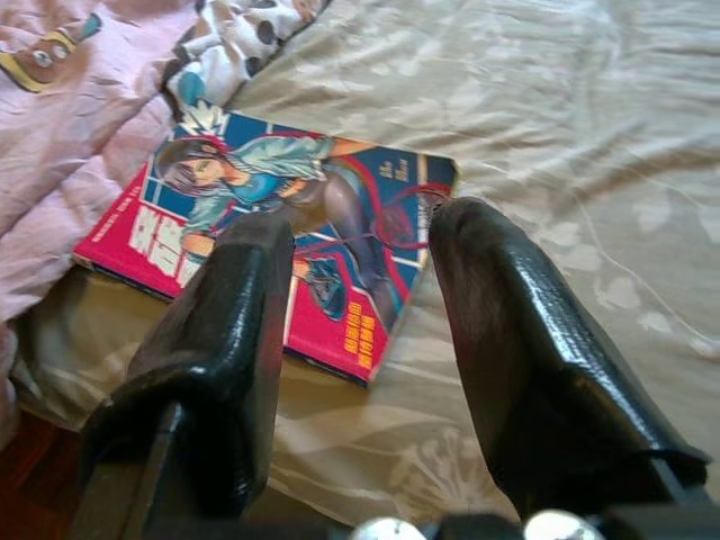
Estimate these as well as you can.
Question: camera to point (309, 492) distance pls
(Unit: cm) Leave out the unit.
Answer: 24.3

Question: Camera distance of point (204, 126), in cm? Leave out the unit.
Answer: 33.9

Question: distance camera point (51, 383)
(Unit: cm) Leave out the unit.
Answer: 28.9

